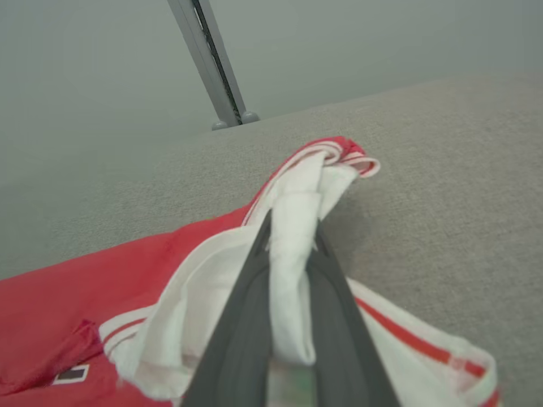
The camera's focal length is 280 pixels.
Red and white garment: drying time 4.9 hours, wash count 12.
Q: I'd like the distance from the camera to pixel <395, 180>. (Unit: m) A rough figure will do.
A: 0.19 m
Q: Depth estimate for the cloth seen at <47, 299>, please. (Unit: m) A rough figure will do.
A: 0.18 m
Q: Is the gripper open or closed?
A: Closed, pinching some fabric
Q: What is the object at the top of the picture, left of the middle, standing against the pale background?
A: A grey metal post or strip
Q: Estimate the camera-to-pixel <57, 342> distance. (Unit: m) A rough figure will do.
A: 0.16 m
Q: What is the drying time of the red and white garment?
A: 4.9 hours
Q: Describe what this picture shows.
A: A dark gripper is holding up part of a red and white piece of clothing that lies on a grey surface, with a grey metal strip against a pale background behind it.
